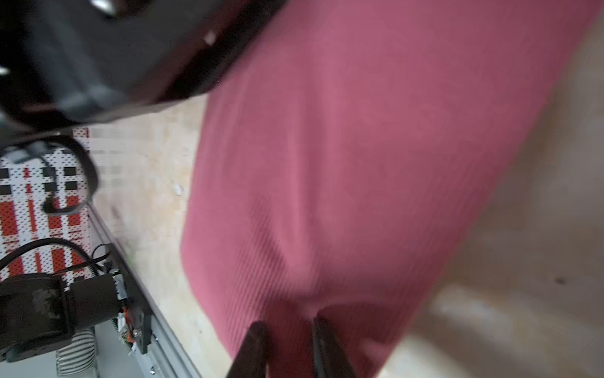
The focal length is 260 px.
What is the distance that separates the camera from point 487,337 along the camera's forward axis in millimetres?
86

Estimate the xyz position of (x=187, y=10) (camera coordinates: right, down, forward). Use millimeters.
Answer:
(-30, -43, 66)

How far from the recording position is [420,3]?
68mm

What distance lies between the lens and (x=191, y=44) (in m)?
0.073

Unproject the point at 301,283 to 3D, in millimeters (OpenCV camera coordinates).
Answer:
(0, 36, 104)

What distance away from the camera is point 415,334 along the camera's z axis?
101 millimetres

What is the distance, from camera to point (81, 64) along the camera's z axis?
0.060m

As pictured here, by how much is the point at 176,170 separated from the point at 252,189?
0.157m

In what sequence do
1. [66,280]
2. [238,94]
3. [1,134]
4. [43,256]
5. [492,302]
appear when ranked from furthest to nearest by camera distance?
[43,256] > [66,280] > [238,94] > [492,302] > [1,134]

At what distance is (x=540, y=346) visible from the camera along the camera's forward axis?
77mm

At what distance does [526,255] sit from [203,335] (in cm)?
24.1

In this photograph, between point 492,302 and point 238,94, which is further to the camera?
point 238,94

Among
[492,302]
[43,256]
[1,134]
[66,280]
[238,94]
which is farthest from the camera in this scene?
[43,256]

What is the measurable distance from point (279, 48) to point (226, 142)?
4.5 cm

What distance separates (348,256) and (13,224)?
28.62 inches

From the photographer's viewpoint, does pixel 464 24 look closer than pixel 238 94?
Yes

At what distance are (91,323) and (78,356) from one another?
44.7cm

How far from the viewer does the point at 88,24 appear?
0.193 feet

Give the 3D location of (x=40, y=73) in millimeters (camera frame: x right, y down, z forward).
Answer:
(-66, -27, 62)

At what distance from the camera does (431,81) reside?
0.070 metres

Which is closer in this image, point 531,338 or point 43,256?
point 531,338

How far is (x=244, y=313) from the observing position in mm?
114

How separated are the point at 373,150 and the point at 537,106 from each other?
1.56 inches
